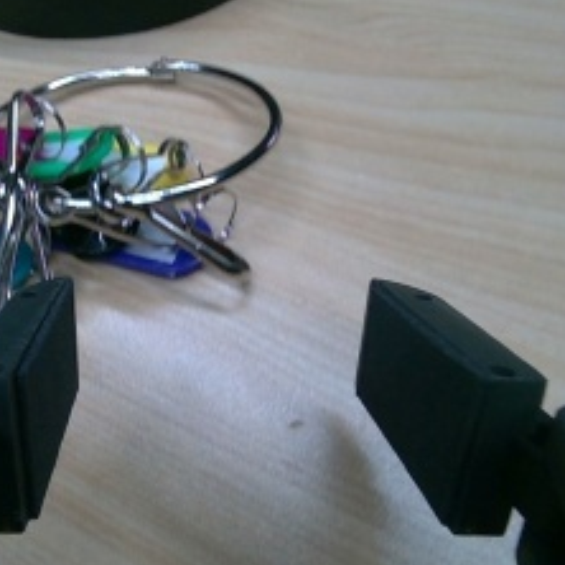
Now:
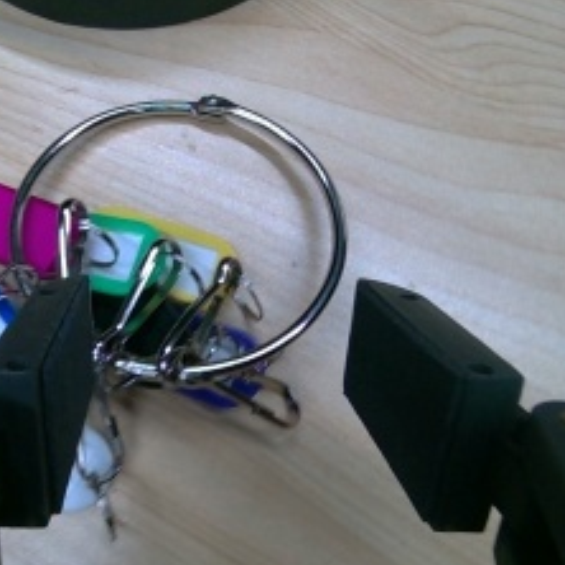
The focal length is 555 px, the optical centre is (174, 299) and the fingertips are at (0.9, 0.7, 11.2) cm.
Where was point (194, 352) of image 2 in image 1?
[128, 185]
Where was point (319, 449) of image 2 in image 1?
[276, 312]
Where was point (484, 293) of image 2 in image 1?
[433, 178]
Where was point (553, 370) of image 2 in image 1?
[523, 234]
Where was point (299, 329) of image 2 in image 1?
[235, 163]
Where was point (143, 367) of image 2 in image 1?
[80, 203]
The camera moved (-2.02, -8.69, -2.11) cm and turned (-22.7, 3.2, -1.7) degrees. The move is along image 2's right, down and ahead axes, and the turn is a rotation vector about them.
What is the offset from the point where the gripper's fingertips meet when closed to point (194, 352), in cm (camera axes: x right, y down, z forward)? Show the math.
Match in image 1: (128, 185)
Lens distortion: small
Without the rotation = (128, 185) rotated by (22.7, -3.2, 1.7) degrees = (92, -84)
Parallax in y = -84 - 352 = -436 px
Pixels from centre = -84 - 299 = -383 px
Depth = (focal length * move down - pixels from centre * move ahead) / parallax = (555 * (-8.69) - (-383) * (-2.11)) / (-436) = (-4822.95 - 808.13) / (-436) = -5631.08 / (-436) = 12.9 cm
Right of the camera = (x - centre x) * depth / focal length = (194 - 174) * 12.9 / 555 = 0.5 cm
Down from the camera = (y - centre y) * depth / focal length = (352 - 299) * 12.9 / 555 = 1.2 cm
Offset = (right, down, depth) - fingertips = (0.5, 1.2, 12.9) - (0.9, 0.7, 11.2) = (-0.4, 0.5, 1.7) cm
Between the fingers? maybe
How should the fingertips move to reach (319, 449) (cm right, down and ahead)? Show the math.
Match in image 1: (276, 312)
Lens distortion: small
Without the rotation = (276, 312) rotated by (22.7, -3.2, 1.7) degrees = (253, 86)
Parallax in y = 86 - 449 = -363 px
Pixels from centre = 86 - 299 = -213 px
Depth = (focal length * move down - pixels from centre * move ahead) / parallax = (555 * (-8.69) - (-213) * (-2.11)) / (-363) = (-4822.95 - 449.43) / (-363) = -5272.38 / (-363) = 14.5 cm
Right of the camera = (x - centre x) * depth / focal length = (319 - 174) * 14.5 / 555 = 3.8 cm
Down from the camera = (y - centre y) * depth / focal length = (449 - 299) * 14.5 / 555 = 3.9 cm
Offset = (right, down, depth) - fingertips = (3.8, 3.9, 14.5) - (0.9, 0.7, 11.2) = (2.9, 3.2, 3.3) cm
Between the fingers? no
